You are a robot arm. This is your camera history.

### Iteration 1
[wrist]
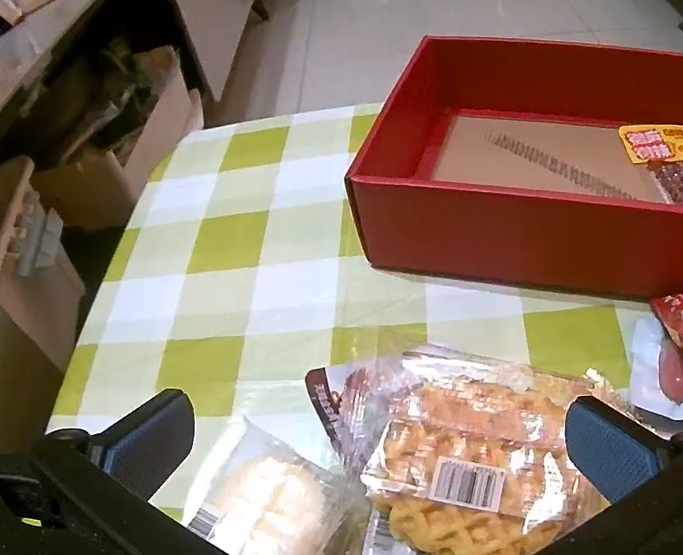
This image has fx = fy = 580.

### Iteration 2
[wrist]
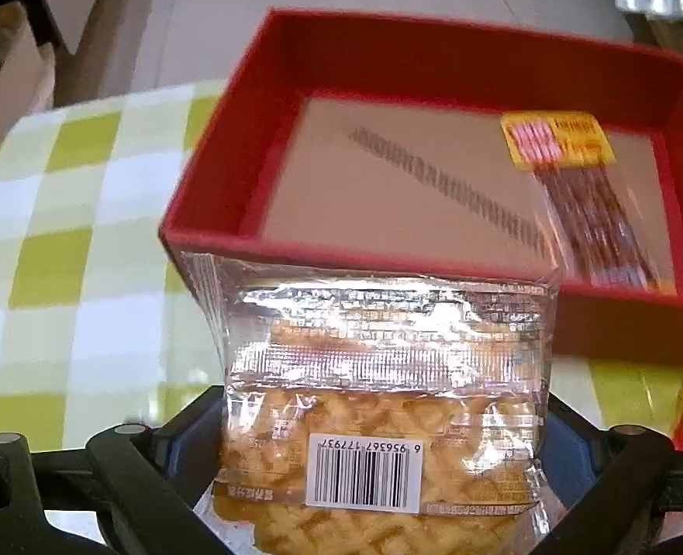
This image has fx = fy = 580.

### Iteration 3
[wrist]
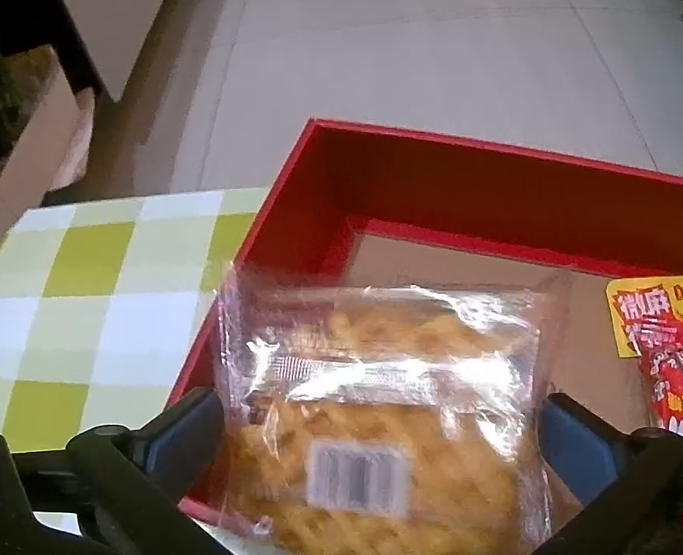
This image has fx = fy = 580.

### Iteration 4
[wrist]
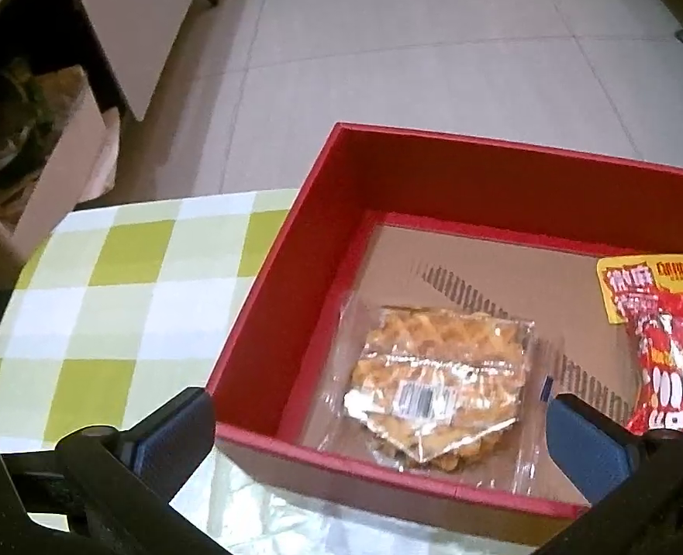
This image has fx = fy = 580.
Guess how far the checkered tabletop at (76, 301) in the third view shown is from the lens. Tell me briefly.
Close to 317 millimetres.
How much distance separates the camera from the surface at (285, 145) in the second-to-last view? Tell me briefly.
I'd say 759 millimetres.
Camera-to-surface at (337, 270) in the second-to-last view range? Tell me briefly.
I'd estimate 301 millimetres.
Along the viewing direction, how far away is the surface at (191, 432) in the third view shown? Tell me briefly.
Depth: 119 millimetres.
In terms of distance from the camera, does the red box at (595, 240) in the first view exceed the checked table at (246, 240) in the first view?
nope
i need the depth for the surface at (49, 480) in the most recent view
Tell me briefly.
I'd estimate 86 millimetres.
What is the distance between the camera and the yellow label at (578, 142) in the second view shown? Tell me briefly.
345 millimetres.
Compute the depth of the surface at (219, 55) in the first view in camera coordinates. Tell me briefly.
I'd estimate 899 millimetres.
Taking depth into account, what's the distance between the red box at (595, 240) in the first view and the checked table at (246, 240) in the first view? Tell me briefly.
About 235 millimetres.
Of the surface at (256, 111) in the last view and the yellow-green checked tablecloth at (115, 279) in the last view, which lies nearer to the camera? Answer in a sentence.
That's the yellow-green checked tablecloth at (115, 279) in the last view.
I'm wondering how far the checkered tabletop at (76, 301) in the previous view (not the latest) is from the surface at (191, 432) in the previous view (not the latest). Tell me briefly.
Estimated: 235 millimetres.
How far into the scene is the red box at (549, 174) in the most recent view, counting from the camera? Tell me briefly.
About 289 millimetres from the camera.
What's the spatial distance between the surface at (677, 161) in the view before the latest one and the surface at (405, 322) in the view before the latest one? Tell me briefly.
About 685 millimetres.
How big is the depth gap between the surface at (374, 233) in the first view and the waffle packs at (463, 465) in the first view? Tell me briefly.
It's 130 millimetres farther away.
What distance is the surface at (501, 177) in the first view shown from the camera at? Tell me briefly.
About 391 millimetres.
